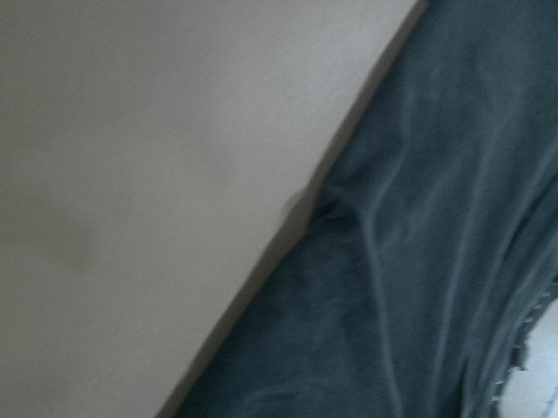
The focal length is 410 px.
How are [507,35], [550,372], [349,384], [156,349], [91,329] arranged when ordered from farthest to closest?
[550,372]
[507,35]
[349,384]
[156,349]
[91,329]

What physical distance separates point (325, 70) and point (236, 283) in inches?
5.48

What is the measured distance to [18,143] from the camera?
17.0cm

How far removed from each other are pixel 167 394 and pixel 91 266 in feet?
0.29

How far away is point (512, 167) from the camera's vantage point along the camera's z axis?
36.7cm

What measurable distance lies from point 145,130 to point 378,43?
163 mm

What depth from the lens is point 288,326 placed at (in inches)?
9.69

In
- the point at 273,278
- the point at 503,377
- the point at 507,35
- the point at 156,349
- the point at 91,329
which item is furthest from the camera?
the point at 503,377

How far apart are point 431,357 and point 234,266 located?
0.22 m

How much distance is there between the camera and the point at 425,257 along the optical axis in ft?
1.05

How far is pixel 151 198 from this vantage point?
0.669 ft

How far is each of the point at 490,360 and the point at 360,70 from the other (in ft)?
1.09

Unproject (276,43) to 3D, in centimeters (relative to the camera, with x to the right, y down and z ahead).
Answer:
(-0.1, -9.4, 22.7)

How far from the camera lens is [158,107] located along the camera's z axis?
19.8 centimetres

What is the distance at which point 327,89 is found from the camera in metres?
0.25

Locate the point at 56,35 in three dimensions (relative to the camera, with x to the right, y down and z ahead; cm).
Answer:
(-9.3, -7.4, 16.9)

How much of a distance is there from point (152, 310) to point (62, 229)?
6.2cm

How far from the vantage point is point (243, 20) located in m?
0.21

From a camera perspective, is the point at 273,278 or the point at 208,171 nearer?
the point at 208,171

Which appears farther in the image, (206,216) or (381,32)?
(381,32)

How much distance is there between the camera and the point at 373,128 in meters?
0.26

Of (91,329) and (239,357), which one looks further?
(239,357)

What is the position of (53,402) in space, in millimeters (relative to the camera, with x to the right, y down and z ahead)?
(-110, 94, 197)
